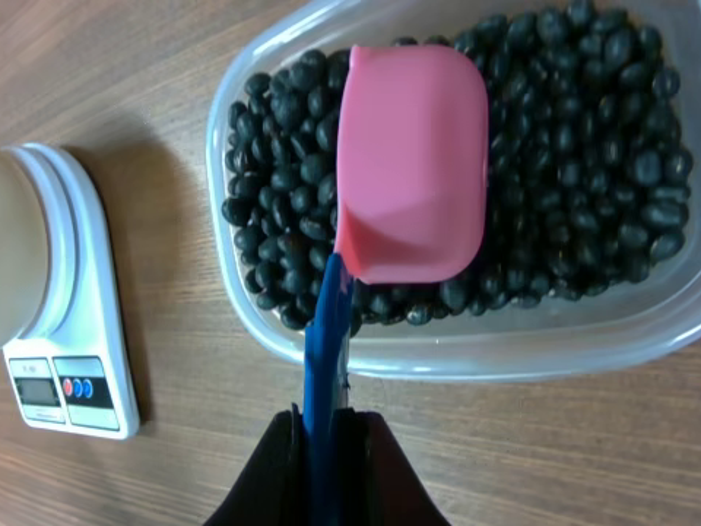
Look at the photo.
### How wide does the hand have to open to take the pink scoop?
4 centimetres

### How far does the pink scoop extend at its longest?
6 centimetres

